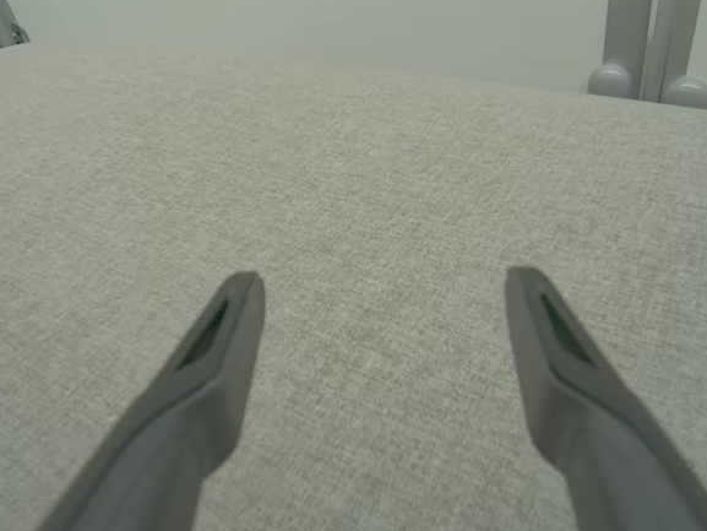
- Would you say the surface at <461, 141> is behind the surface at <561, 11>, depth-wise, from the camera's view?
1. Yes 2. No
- 2. No
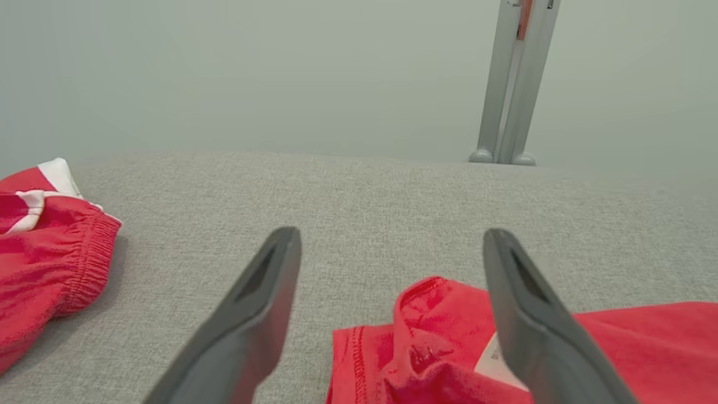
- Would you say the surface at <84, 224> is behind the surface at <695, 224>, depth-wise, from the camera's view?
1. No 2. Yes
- 1. No
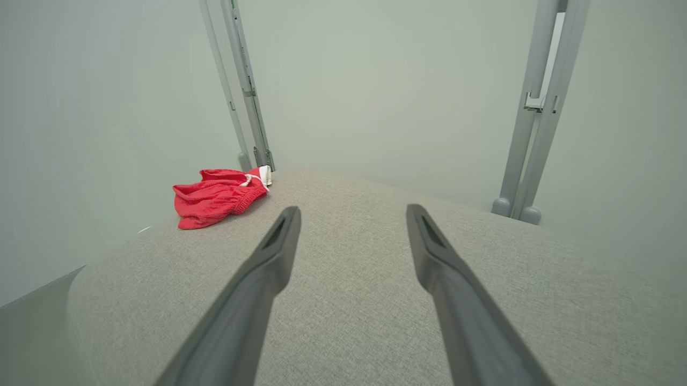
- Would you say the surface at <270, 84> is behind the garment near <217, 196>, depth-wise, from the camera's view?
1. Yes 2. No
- 1. Yes
